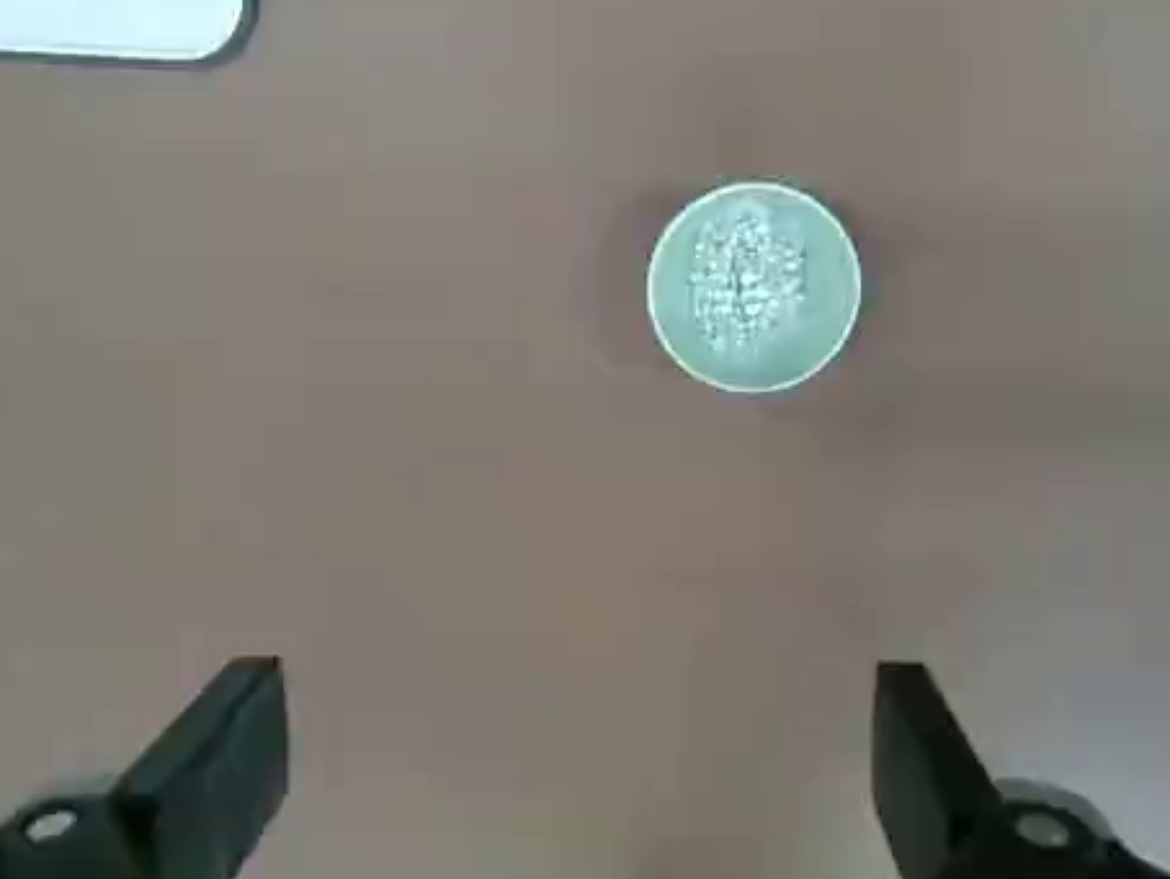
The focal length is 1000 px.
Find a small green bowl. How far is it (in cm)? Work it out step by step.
Pixel: (753, 287)
Endpoints: (648, 287), (862, 287)
Span in pixels = 862 - 648 = 214 px
True span ≈ 12.9 cm
Distance = focal length * true span / span in pixels = 1000 * 12.9 / 214 = 60.3 cm
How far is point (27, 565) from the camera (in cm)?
67.5
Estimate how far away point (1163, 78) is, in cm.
58.7
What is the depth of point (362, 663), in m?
0.69
